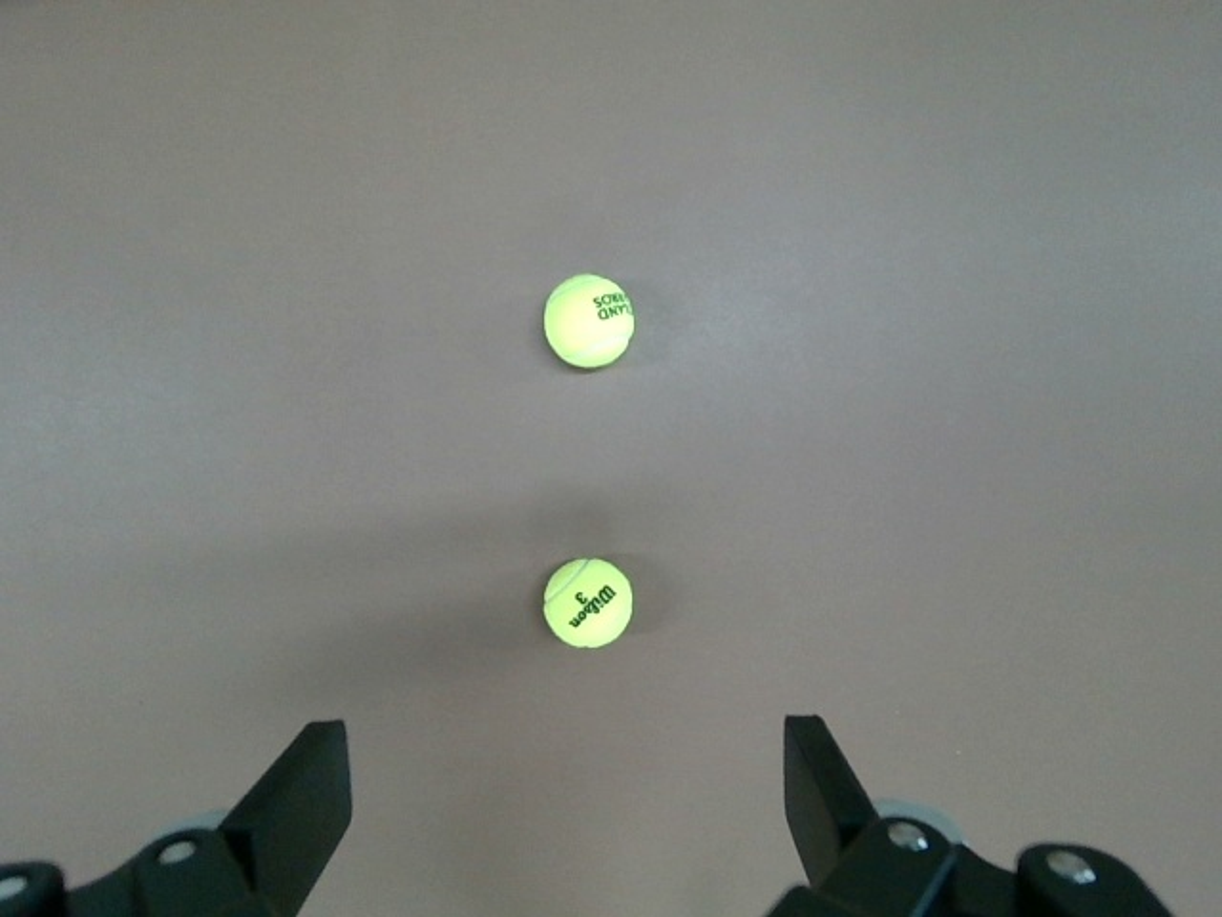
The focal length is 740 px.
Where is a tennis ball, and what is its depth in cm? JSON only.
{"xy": [587, 314], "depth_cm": 53.2}
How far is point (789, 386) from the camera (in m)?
0.59
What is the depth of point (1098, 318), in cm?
59.1
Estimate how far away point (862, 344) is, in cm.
59.2
